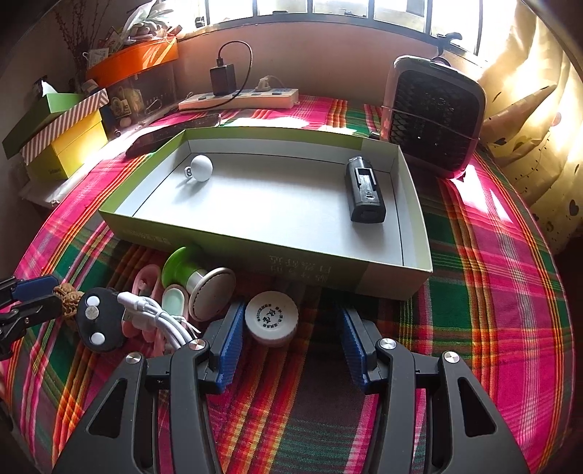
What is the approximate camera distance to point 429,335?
0.364ft

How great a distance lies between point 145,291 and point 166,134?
281 mm

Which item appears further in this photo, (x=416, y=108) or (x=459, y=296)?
(x=416, y=108)

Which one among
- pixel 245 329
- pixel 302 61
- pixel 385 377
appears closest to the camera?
pixel 385 377

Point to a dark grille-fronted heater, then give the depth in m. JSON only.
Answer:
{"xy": [434, 117], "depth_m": 0.168}

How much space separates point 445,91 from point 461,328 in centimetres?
21.6

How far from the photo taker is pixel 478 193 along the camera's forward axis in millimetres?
207

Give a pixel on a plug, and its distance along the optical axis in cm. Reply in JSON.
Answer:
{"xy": [157, 315], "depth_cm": 9.1}

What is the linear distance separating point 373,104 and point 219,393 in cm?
57.5

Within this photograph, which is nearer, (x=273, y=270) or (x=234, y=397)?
(x=234, y=397)

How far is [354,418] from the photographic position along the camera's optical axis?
86mm

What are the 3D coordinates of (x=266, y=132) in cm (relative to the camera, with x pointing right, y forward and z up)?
(-2.4, 21.0, 11.5)

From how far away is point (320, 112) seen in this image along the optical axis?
343mm

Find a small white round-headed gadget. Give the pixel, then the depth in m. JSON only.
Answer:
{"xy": [199, 168], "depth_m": 0.191}

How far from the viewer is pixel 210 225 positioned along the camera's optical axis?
0.551ft

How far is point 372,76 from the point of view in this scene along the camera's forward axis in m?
0.380

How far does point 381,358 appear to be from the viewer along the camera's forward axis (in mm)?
73

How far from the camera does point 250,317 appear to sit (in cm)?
10.7

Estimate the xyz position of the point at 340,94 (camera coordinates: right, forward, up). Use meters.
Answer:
(0.120, 0.437, 0.356)

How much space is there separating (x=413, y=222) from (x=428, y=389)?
107mm
